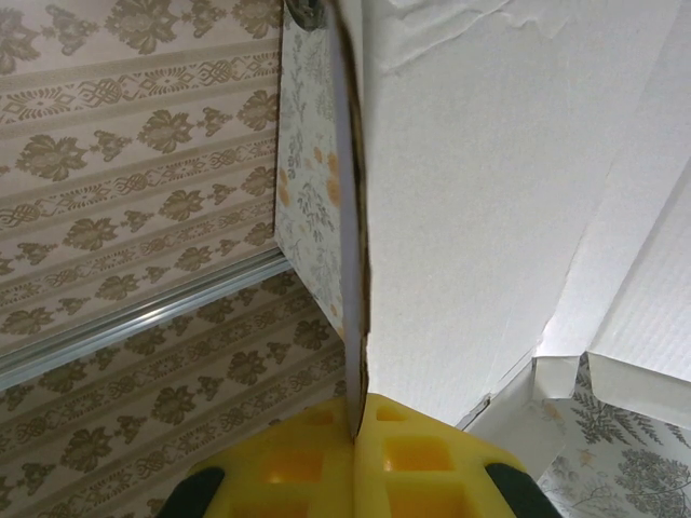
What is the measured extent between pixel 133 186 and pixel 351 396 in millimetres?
603

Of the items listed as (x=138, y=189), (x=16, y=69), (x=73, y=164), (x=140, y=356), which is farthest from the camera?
(x=140, y=356)

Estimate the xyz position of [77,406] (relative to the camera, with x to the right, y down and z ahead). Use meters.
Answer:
(-0.445, 0.242, 0.683)

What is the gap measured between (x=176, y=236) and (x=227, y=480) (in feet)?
2.31

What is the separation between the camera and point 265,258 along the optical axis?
2.876 feet

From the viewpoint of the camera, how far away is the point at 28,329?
66.9 centimetres

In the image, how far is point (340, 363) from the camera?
0.80 m

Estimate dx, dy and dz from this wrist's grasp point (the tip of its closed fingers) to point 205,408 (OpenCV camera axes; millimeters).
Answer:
(-245, 220, 622)

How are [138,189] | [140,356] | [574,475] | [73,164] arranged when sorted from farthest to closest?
[140,356], [138,189], [73,164], [574,475]

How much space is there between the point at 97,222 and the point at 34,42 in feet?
0.84

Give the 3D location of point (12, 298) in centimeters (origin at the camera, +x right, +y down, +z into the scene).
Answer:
(-49.1, 5.8, 60.8)

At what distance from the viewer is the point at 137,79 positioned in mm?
482

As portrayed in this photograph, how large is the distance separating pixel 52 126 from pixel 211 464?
538 mm

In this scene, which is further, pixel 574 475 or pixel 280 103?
pixel 280 103

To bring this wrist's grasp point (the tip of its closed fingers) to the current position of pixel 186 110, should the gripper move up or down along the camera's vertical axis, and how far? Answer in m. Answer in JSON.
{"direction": "up", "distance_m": 0.229}

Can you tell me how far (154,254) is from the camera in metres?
0.71

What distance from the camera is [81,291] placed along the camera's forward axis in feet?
2.22

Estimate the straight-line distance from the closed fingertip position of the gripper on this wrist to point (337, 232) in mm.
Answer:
512

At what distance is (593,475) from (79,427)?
2.345 ft

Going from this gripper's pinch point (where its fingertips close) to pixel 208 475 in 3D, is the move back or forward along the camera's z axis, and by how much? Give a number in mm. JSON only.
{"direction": "back", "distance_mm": 31}

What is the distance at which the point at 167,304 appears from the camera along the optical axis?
786 mm

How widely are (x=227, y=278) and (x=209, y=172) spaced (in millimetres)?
258

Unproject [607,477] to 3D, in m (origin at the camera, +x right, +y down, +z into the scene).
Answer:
(0.218, 0.185, 0.351)

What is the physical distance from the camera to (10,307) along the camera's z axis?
24.27 inches

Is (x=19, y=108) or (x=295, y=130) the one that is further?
(x=295, y=130)

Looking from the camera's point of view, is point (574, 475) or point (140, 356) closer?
point (574, 475)

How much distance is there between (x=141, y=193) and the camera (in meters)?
0.60
